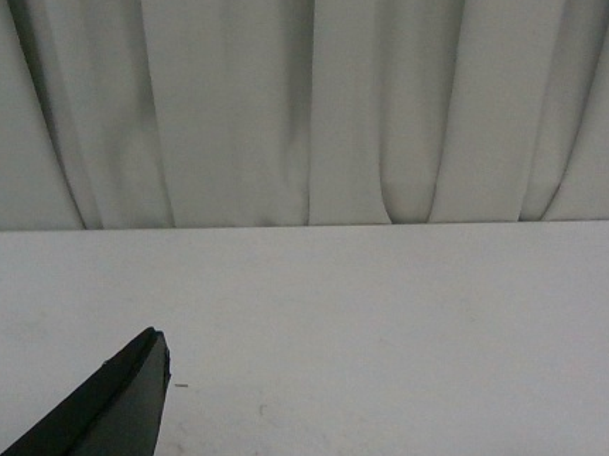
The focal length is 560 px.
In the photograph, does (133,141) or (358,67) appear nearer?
(358,67)

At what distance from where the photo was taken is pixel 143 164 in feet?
1.797

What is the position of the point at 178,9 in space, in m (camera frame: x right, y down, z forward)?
(-0.099, -0.172, 0.437)

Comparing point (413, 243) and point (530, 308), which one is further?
point (413, 243)

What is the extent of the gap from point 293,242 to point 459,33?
0.842ft

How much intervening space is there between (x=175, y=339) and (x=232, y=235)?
15.5cm

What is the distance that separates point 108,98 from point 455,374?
37.5 cm

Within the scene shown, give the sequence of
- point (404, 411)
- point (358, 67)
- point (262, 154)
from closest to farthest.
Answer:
point (404, 411) < point (358, 67) < point (262, 154)

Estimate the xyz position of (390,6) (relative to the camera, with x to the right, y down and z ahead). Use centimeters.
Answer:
(6.9, -17.8, 44.2)

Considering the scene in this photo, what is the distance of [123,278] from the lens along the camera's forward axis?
1.756 ft

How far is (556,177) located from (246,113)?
31.1 cm

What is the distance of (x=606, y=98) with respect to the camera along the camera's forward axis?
47.9 centimetres

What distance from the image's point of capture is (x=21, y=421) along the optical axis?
0.402 meters

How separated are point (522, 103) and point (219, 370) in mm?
338

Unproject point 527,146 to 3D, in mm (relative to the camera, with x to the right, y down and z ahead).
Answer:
(207, -76, 511)

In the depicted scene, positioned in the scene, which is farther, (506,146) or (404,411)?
(506,146)

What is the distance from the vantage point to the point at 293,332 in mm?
469

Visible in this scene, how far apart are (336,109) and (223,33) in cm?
11.3

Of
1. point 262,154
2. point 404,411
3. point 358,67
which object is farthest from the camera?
point 262,154

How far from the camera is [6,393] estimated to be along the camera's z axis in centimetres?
42.4

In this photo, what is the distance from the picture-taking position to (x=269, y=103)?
0.491m

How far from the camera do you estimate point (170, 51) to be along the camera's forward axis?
1.506ft

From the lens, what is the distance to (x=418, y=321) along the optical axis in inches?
18.72
